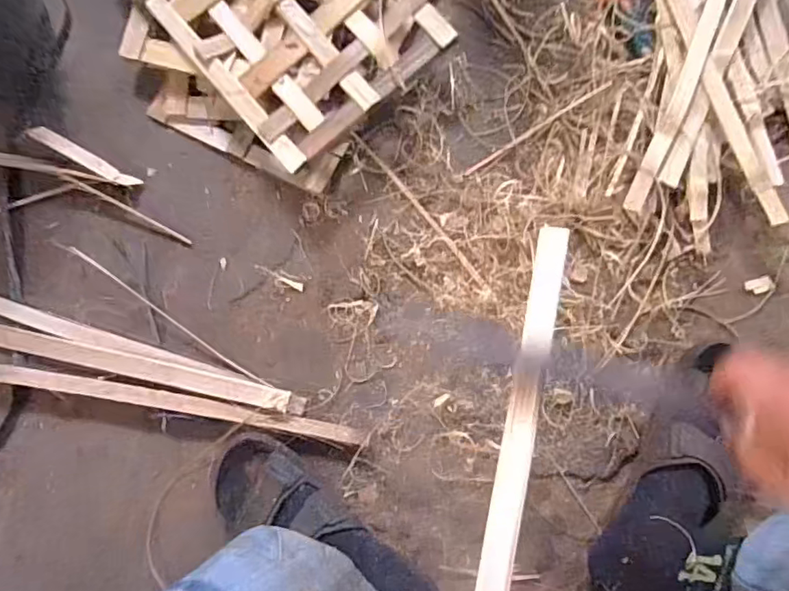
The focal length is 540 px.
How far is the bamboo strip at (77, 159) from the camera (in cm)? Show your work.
Opposite edges: (28, 128), (134, 187)
Actual span ≈ 13.4 cm
Span in pixels = √((134 - 28)² + (187 - 128)²) = 121 px
Depth = focal length · actual span / span in pixels = 540 · 13.4 / 121 = 59.8 cm
